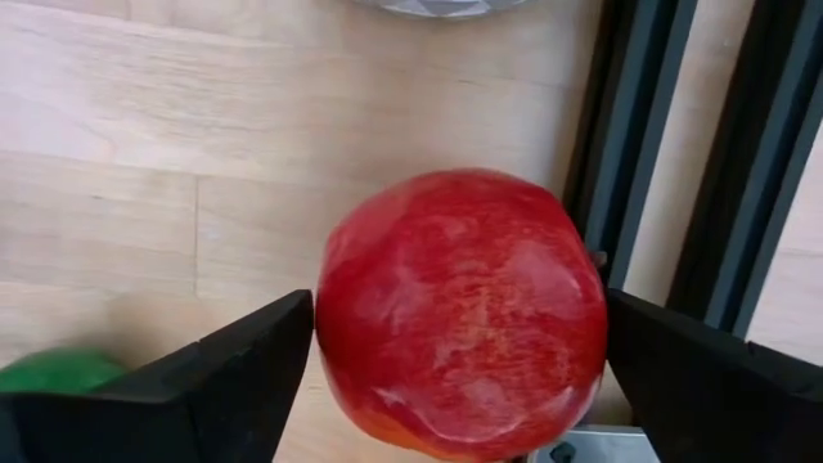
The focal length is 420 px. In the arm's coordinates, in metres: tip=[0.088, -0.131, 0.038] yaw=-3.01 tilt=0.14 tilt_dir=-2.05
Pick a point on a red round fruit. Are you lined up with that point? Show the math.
Red round fruit: pixel (462, 310)
Going straight down, the gripper lands at: (453, 304)
Gap right in the image ≈ -0.003 m
Gap up in the image ≈ 0.009 m
Image right, in the arm's axes = (cos(yaw), sin(yaw)) = (cos(-3.01), sin(-3.01)) = (-0.991, -0.131)
Image up, in the arm's axes = (-sin(yaw), cos(yaw)) = (0.131, -0.991)
Move = gap right × image right + gap up × image up = -0.003 × (-0.991, -0.131) + 0.009 × (0.131, -0.991) = (0.004, -0.009) m
Goal = tip + move = (0.088, -0.131) + (0.004, -0.009) = (0.092, -0.140) m
Distance to move = √(0.004² + (-0.009)²) = 0.010 m
Lined up (within 0.02 m)? 0.010 < 0.02, so yes
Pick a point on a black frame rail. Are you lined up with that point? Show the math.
Black frame rail: pixel (720, 193)
Going straight down, the gripper lands at: (453, 304)
Gap right in the image ≈ 0.106 m
Gap up in the image ≈ 0.023 m
Image right, in the arm's axes = (cos(yaw), sin(yaw)) = (cos(-3.01), sin(-3.01)) = (-0.991, -0.131)
Image up, in the arm's axes = (-sin(yaw), cos(yaw)) = (0.131, -0.991)
Move = gap right × image right + gap up × image up = 0.106 × (-0.991, -0.131) + 0.023 × (0.131, -0.991) = (-0.102, -0.037) m
Goal = tip + move = (0.088, -0.131) + (-0.102, -0.037) = (-0.014, -0.168) m
Distance to move = √((-0.102)² + (-0.037)²) = 0.109 m
Lined up (within 0.02 m)? 0.109 ≥ 0.02, so no
